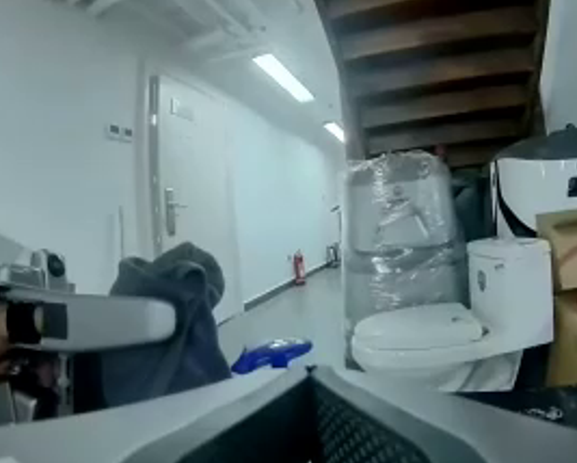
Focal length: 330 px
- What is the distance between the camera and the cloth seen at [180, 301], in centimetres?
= 18.5
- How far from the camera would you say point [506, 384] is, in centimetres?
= 97.1
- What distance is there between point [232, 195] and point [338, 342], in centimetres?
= 159.2
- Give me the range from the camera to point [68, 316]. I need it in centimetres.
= 15.9
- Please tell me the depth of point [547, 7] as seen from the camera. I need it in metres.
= 1.153
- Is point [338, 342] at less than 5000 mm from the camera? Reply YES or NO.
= YES
